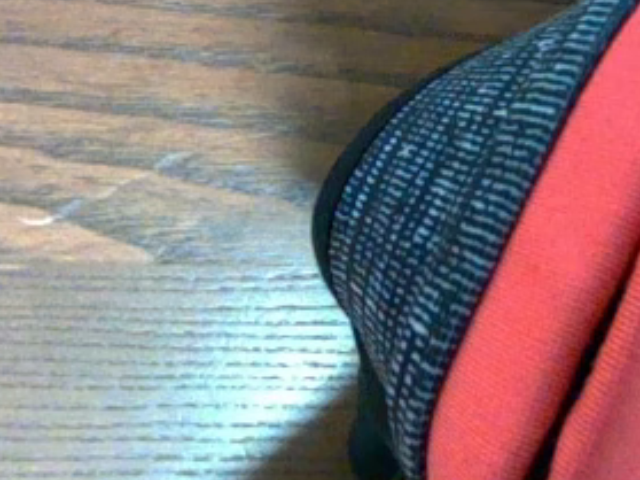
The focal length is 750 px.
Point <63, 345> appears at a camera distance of 186 millimeters.
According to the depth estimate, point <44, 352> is 187 millimeters from the camera.
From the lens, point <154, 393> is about 186 millimeters away.
